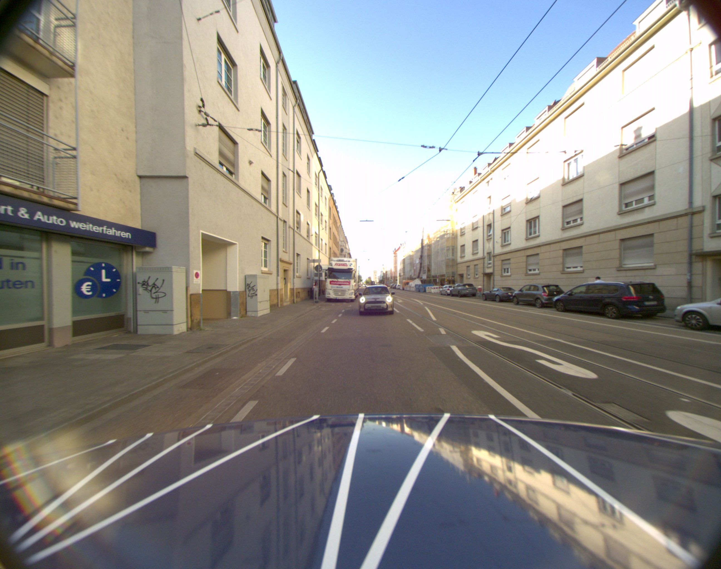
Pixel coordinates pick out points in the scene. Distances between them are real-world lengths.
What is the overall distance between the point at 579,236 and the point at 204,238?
870 inches

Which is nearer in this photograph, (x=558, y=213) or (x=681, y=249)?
(x=681, y=249)

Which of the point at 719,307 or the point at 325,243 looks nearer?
the point at 719,307

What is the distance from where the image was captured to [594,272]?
1635 centimetres

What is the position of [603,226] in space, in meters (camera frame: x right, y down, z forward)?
(15.00, -3.80, 15.75)

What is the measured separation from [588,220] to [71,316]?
24.8 meters

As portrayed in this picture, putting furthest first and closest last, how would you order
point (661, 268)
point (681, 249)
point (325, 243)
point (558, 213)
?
point (325, 243) → point (558, 213) → point (661, 268) → point (681, 249)

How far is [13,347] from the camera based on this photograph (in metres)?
4.78

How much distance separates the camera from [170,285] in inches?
268

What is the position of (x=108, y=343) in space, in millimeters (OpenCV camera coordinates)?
(-6388, 1422, 6380)

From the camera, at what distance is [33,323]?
203 inches

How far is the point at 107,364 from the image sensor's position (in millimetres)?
4872

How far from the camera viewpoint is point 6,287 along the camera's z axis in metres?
4.74

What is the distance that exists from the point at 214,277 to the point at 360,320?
250 inches

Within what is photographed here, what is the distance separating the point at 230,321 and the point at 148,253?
386cm

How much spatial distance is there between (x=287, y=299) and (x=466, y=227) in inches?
1163

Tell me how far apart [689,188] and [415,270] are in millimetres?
51246

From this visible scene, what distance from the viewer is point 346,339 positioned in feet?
25.0

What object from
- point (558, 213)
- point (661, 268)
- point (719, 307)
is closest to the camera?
point (719, 307)

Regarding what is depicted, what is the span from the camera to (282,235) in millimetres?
16155

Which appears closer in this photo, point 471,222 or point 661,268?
point 661,268

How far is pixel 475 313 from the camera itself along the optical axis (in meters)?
13.1

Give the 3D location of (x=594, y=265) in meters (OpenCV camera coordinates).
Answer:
(14.98, -1.42, 16.32)
